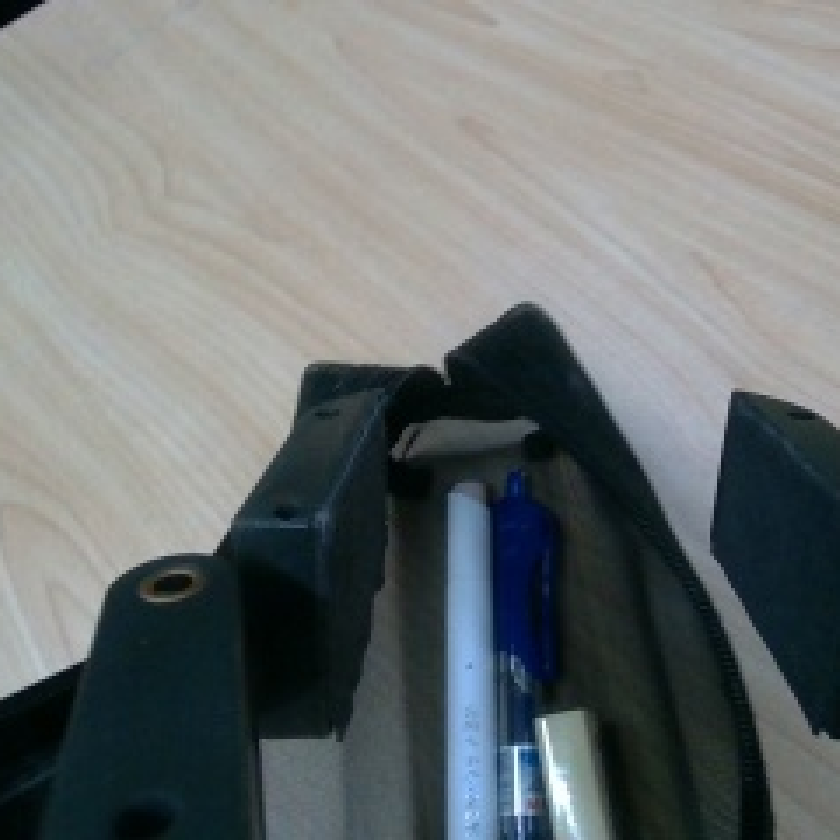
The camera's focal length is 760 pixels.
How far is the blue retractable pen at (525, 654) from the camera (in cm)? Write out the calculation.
Physical span ≈ 1.5 cm
Edges: (498, 654), (554, 654)
Span in pixels = 554 - 498 = 56 px
Depth = focal length · physical span / span in pixels = 760 · 1.5 / 56 = 20.4 cm
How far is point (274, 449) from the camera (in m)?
0.248
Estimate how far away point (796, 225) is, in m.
0.259
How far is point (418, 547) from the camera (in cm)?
22.2
